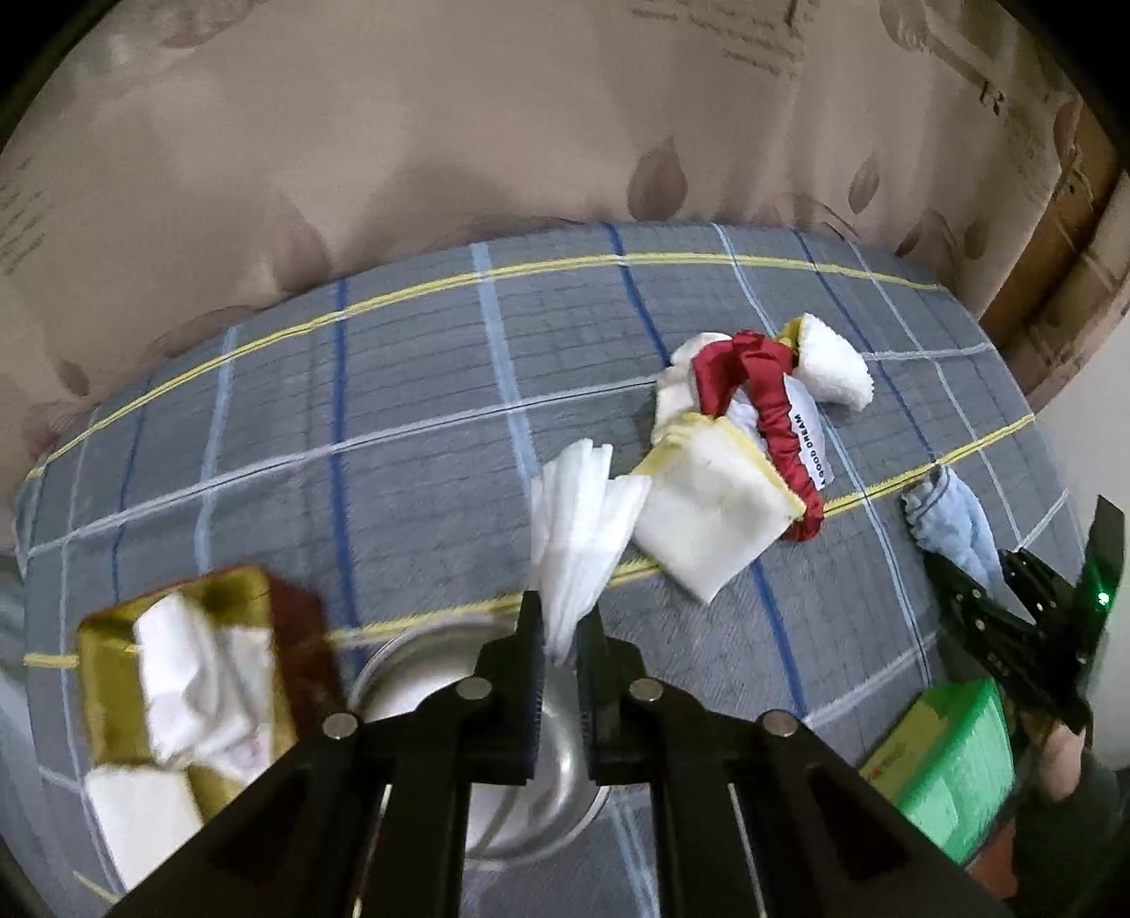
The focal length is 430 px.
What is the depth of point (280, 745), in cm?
15.4
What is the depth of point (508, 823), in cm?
12.4
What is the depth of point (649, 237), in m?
0.300
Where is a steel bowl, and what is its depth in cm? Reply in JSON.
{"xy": [527, 823], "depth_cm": 12.5}
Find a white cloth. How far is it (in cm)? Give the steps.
Pixel: (583, 514)
Edge pixels: (531, 528), (613, 569)
Apparent size = √((613 - 531)² + (569 - 528)²) = 92 px
Physical size ≈ 2.7 cm
Distance from the camera = focal length · physical size / apparent size = 430 · 2.7 / 92 = 12.6 cm
